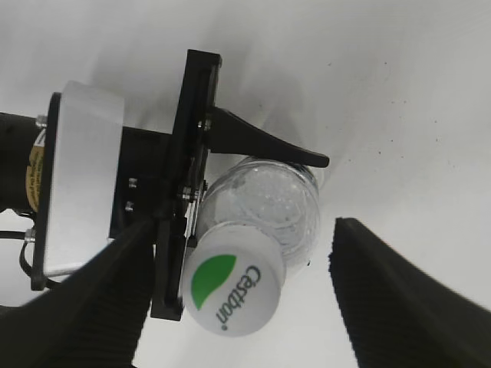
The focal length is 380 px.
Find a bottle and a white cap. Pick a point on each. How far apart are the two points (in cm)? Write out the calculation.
Bottle: pixel (227, 300), depth ≈ 11.6 cm
White cap: pixel (234, 271), depth ≈ 11.5 cm
Offset across the image ≈ 0.9 cm
Depth offset = 11.6 - 11.5 = 0.1 cm
Total distance = sqrt(offset across the image^2 + depth offset^2) = sqrt(0.9^2 + 0.1^2) = 0.9 cm
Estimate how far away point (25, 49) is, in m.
0.307
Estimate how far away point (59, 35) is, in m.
0.300
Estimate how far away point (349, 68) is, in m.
0.263
